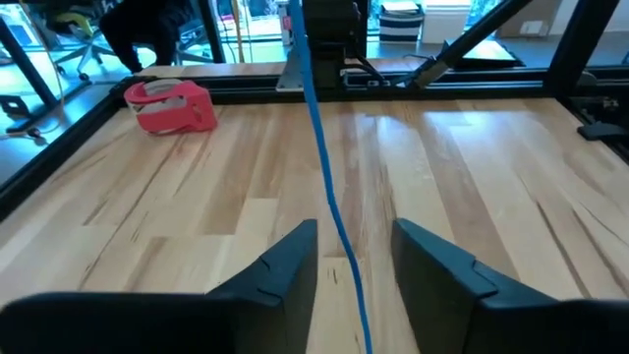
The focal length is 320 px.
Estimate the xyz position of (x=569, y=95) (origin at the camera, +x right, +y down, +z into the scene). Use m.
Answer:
(0.397, -0.134, 0.495)

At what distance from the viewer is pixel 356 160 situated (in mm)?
411

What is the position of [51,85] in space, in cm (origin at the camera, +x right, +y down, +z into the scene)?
(-231.0, -83.1, 273.3)

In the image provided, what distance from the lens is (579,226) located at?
31.2cm

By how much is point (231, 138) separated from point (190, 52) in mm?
2679

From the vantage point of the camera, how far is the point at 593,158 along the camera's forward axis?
390mm

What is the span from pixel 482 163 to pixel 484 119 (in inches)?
4.50

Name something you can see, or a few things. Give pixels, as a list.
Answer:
- cord (324, 167)

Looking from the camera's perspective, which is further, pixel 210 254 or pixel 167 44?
pixel 167 44

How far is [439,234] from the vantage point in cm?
31.3

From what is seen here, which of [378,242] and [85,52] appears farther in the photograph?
[85,52]

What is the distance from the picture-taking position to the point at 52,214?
365 mm

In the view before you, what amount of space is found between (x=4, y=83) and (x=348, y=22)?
379.8cm

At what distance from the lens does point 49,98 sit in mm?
2595

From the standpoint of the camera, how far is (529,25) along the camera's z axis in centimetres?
273.1

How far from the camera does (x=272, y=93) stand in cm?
53.7

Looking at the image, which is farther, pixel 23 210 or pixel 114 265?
pixel 23 210

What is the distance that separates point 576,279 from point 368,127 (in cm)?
29.8
